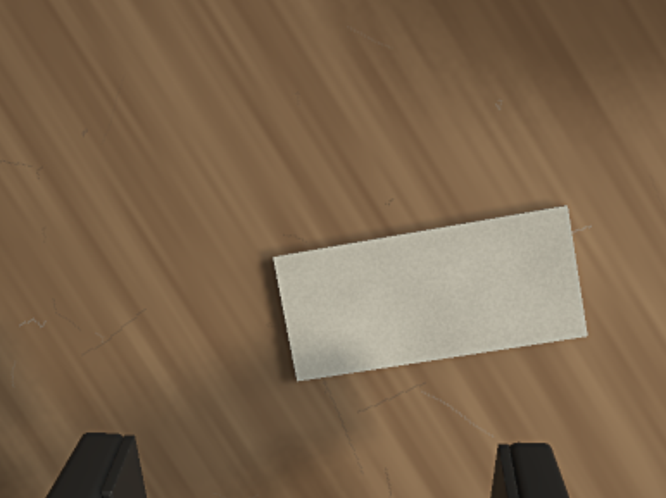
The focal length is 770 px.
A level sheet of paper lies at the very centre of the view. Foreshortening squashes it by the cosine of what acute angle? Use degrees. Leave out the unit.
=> 10
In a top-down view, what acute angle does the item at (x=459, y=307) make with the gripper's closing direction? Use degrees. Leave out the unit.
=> 12
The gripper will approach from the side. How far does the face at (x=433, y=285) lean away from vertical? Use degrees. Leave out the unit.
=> 90
